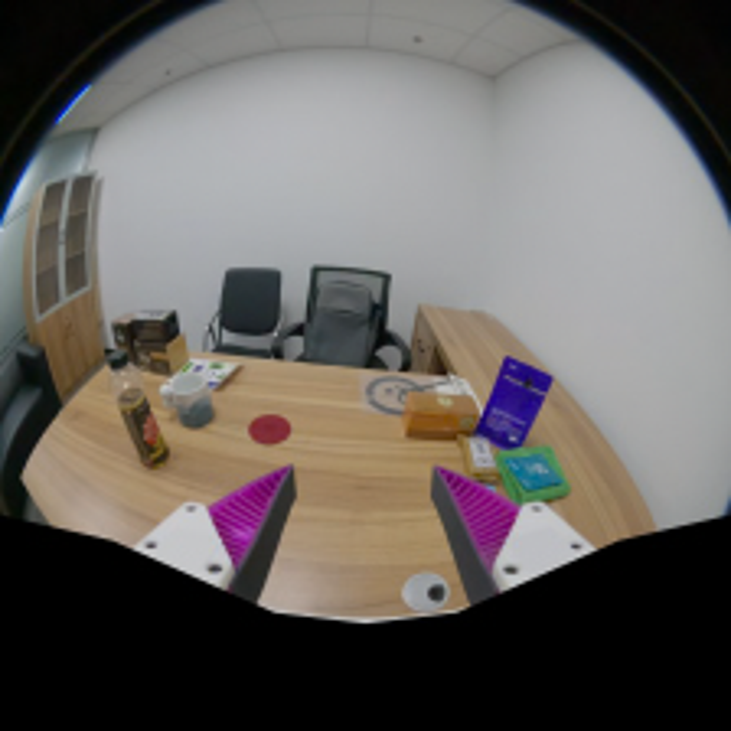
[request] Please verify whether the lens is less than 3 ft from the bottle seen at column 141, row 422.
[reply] yes
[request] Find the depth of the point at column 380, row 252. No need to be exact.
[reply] Close to 6 ft.
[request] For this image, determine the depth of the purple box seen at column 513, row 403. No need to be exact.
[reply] Somewhere near 2 ft.
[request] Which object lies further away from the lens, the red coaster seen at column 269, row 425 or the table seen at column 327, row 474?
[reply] The red coaster is more distant.
